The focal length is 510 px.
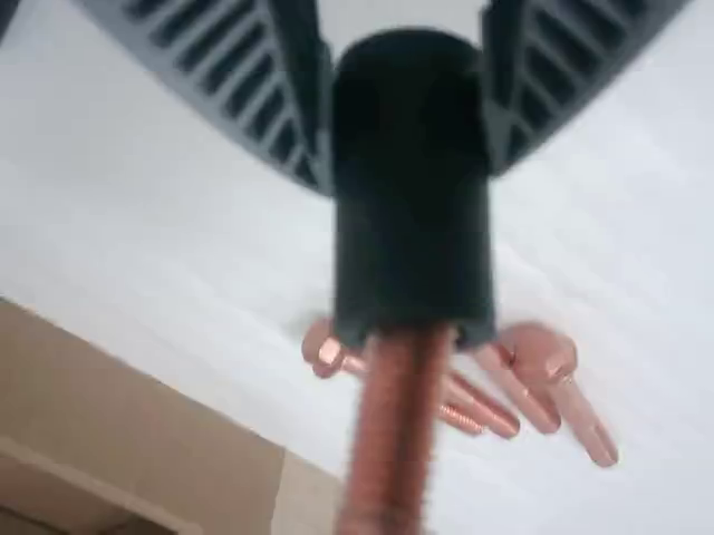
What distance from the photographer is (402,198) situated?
0.106 meters

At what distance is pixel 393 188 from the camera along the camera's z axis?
4.20 inches

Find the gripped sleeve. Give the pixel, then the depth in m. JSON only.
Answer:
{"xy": [412, 190], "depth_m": 0.106}

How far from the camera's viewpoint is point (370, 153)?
0.111 m

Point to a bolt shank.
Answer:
(386, 446)

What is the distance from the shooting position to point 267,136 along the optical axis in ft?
0.344
